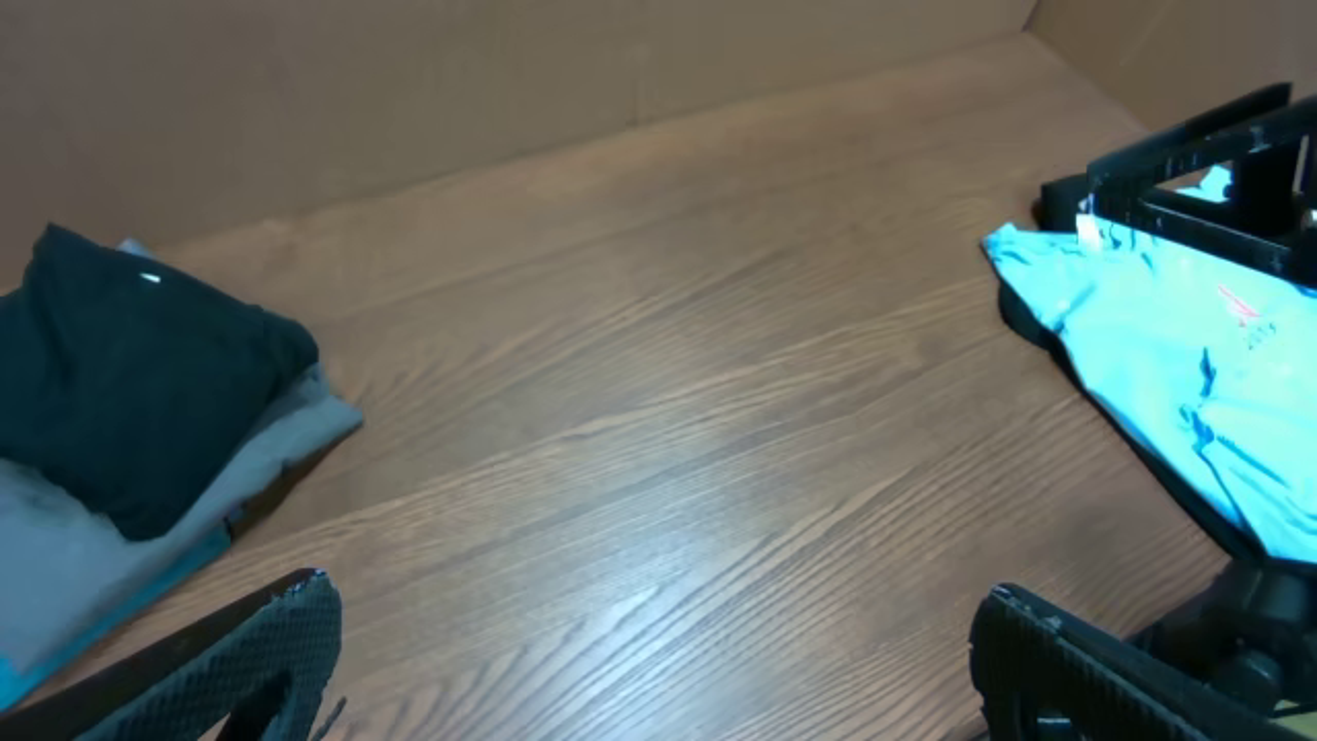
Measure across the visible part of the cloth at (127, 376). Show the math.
Physical size ≈ 18.4 cm
Edges: (57, 485), (191, 277)
Size in pixels = √((191 − 57)² + (485 − 277)²) = 247 px
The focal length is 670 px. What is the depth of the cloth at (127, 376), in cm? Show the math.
Distance = focal length × physical size / size in pixels = 670 × 18.4 / 247 = 49.9 cm
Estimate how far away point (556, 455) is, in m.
0.611
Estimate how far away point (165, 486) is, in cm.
47.3
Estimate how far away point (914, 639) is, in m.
0.549
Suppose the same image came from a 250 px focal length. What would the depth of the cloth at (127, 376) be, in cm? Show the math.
Distance = focal length × physical size / size in pixels = 250 × 18.4 / 247 = 18.6 cm
